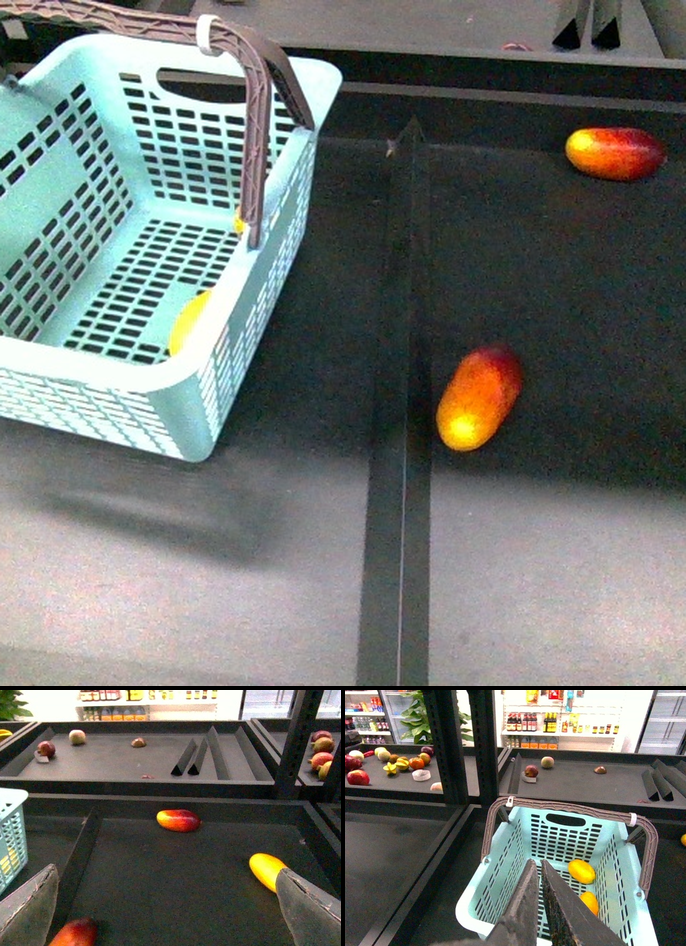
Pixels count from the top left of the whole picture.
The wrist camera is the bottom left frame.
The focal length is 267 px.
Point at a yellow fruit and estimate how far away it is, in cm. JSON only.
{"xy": [266, 869], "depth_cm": 58.5}
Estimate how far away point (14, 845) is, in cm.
58.4
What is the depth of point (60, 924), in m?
0.516
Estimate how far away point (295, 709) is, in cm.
67.3
